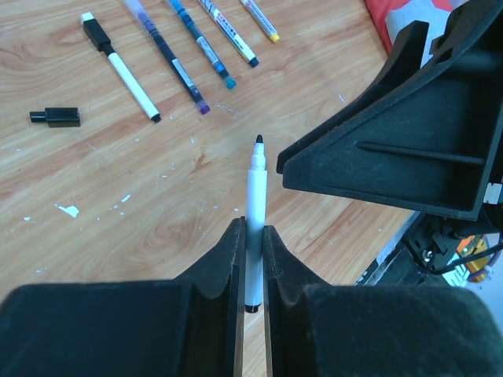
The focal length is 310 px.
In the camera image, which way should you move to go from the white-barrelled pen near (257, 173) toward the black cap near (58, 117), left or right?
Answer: Left
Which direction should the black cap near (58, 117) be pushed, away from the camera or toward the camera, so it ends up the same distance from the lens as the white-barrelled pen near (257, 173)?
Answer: Toward the camera
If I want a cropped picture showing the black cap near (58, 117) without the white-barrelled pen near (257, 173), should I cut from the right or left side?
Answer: Right
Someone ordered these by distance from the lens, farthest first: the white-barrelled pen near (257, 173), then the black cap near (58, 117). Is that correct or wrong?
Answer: Wrong
